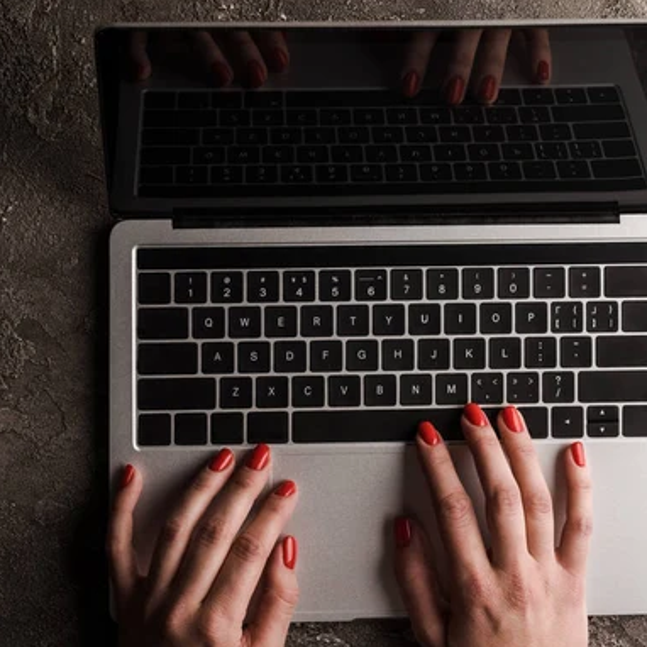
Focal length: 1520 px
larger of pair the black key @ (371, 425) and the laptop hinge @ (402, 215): laptop hinge
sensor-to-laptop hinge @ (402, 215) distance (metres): 0.82
